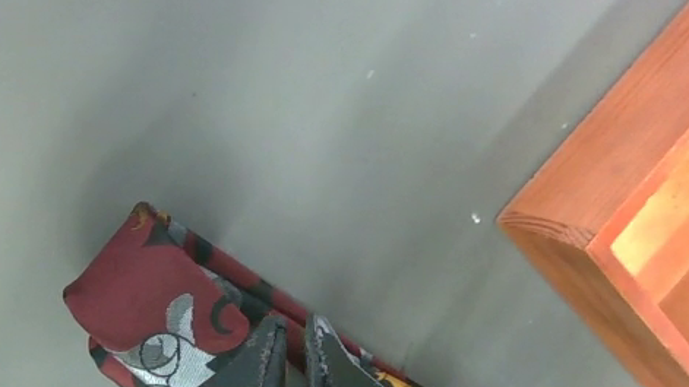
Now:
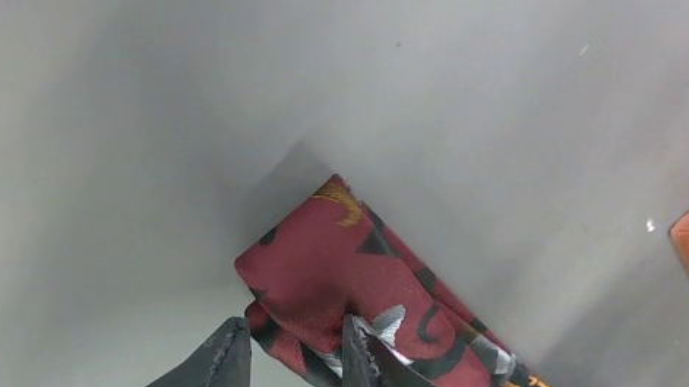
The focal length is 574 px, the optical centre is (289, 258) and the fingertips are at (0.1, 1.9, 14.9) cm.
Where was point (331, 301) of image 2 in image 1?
[137, 312]
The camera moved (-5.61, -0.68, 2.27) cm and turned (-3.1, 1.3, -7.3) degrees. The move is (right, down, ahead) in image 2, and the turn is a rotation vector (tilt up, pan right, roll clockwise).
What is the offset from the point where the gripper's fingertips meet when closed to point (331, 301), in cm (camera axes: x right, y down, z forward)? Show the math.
Match in image 1: (137, 312)
Lens distortion: small
With the camera's turn undone = (137, 312) rotated by (3.1, -1.3, 7.3) degrees = (120, 261)
Shift in x = 120 − 331 = -211 px
Pixels from centre = 120 − 289 = -169 px
Depth = (focal length × move right − pixels from centre × move ahead) / shift = (574 × (-5.61) − (-169) × 2.27) / (-211) = (-3220.14 − (-383.63)) / (-211) = -2836.51 / (-211) = 13.4 cm
Right of the camera = (x − centre x) × depth / focal length = (331 − 289) × 13.4 / 574 = 1.0 cm
Down from the camera = (y − centre y) × depth / focal length = (301 − 258) × 13.4 / 574 = 1.0 cm
From the fingertips = (right, down, depth) − fingertips = (1.0, 1.0, 13.4) − (0.1, 1.9, 14.9) = (0.9, -0.9, -1.5) cm
Would the fingertips close on that exact spot? maybe
